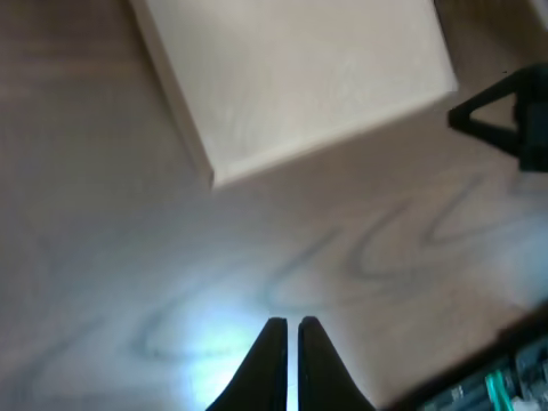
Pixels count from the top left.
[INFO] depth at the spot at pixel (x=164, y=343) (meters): 0.318
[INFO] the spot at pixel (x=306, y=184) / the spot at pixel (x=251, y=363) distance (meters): 0.289
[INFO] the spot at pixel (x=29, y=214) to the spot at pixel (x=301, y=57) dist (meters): 0.231
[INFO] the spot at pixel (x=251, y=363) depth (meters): 0.068
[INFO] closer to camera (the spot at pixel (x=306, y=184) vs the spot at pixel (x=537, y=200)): spot at pixel (x=306, y=184)
